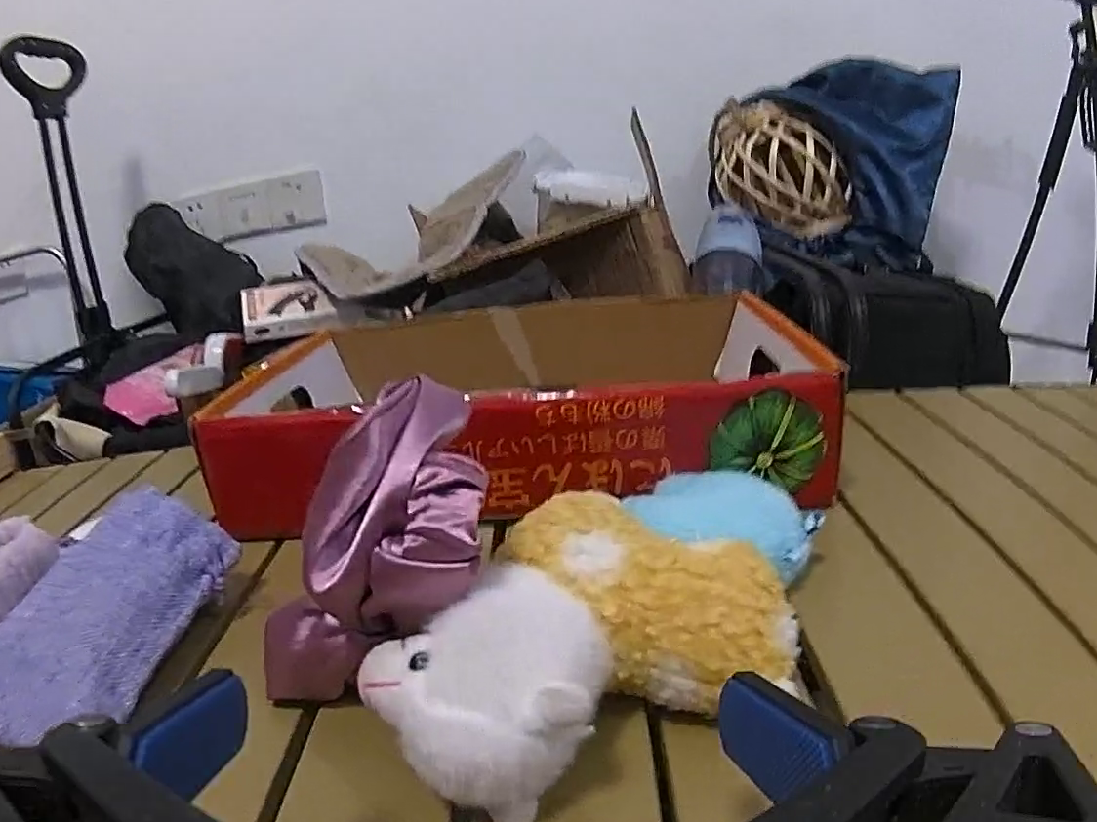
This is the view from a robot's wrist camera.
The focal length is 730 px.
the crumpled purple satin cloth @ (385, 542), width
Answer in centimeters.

Close to 5.4 centimeters.

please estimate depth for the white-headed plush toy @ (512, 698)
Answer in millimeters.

About 179 millimeters.

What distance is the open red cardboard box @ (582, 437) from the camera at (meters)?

Roughly 0.332 meters from the viewpoint.

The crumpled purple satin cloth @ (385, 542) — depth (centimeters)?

Looks like 20.3 centimeters.

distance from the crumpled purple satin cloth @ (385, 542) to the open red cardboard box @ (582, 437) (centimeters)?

It's about 15.4 centimeters.

